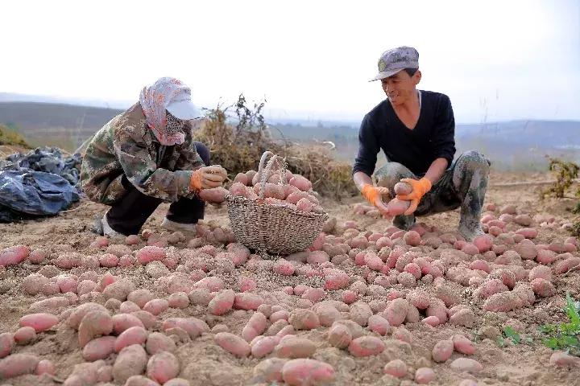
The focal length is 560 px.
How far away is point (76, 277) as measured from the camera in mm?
2439

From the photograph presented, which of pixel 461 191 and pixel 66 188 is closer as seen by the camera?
pixel 461 191

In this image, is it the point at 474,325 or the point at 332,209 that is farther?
the point at 332,209

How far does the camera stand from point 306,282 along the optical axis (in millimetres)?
2561

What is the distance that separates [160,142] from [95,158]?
0.44 m

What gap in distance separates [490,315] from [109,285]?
1.56 meters

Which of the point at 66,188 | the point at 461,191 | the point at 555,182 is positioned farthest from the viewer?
the point at 555,182

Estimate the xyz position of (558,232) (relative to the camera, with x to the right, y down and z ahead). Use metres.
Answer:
(1.93, 0.29, 4.01)

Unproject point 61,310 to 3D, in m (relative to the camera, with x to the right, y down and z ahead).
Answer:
(-0.85, 0.44, 2.07)

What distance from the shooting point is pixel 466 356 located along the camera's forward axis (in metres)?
2.02

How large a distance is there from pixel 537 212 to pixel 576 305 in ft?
9.19

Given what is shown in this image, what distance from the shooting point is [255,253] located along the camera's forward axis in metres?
2.92

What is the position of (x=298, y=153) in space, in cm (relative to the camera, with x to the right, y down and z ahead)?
(8, -38, 551)

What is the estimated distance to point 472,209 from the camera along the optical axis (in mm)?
3533

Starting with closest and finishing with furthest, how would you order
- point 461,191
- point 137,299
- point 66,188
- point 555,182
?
1. point 137,299
2. point 461,191
3. point 66,188
4. point 555,182

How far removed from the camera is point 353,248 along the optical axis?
11.0ft

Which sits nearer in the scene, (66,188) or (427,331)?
(427,331)

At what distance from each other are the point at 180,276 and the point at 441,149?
1.94m

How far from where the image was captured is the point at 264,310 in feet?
6.94

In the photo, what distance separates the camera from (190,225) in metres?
3.38

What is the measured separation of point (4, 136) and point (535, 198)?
5542mm

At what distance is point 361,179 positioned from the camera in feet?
11.7

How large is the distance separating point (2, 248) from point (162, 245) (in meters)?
0.88
